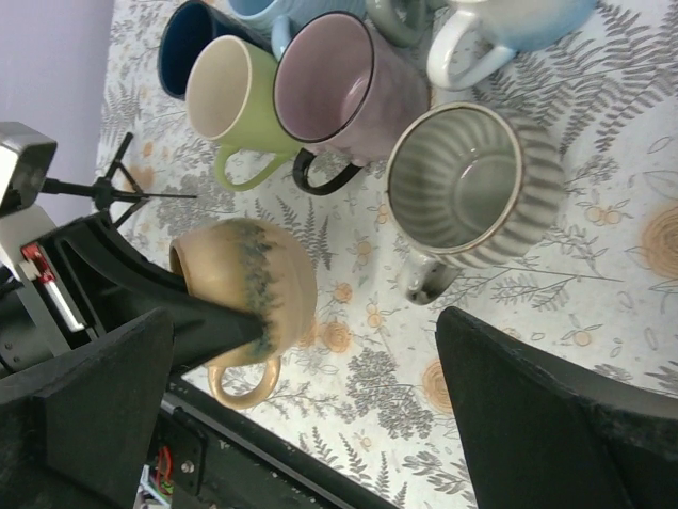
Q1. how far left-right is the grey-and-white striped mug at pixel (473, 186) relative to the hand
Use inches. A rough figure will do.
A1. 5 in right

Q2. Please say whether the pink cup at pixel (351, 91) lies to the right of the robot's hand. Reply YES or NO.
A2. YES

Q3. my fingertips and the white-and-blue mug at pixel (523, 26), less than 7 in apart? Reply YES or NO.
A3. NO

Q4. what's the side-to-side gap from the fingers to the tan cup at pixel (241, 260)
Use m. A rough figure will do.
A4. 0.04 m left

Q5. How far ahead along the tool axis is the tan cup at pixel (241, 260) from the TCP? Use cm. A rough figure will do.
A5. around 10 cm

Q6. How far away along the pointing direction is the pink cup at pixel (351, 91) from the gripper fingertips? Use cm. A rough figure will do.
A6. around 29 cm

